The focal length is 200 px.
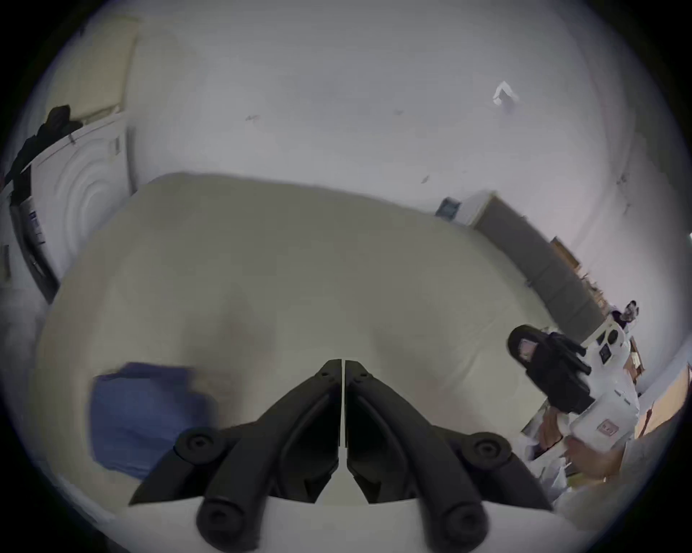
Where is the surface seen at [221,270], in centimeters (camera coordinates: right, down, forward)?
(-27.4, -1.5, 39.6)

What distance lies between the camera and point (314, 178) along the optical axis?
0.938 meters

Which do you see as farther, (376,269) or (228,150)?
(228,150)

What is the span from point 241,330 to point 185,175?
35.26 inches

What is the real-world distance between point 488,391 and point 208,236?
2.698 feet

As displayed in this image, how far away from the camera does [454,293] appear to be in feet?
2.060

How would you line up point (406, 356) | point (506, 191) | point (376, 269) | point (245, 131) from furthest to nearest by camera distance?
point (506, 191) > point (245, 131) > point (376, 269) > point (406, 356)

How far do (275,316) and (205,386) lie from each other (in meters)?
0.179

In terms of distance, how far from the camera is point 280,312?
374 mm

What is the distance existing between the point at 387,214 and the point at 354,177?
0.871ft

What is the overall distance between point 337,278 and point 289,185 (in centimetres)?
63.6

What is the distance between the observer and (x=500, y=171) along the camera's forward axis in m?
1.138

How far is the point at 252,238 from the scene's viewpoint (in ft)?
1.661

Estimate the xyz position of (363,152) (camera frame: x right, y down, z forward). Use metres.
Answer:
(0.085, -0.628, 0.899)

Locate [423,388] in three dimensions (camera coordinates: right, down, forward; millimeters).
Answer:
(151, 219, 347)

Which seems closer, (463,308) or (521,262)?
(463,308)

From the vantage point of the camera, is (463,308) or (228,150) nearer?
(463,308)

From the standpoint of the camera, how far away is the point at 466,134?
0.903 meters

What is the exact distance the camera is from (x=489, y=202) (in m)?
1.167

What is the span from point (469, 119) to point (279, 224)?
123.7 cm

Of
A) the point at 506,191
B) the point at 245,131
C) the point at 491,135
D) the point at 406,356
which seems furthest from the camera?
the point at 506,191

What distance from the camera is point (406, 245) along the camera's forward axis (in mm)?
761

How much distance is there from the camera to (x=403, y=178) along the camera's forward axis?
1059 mm
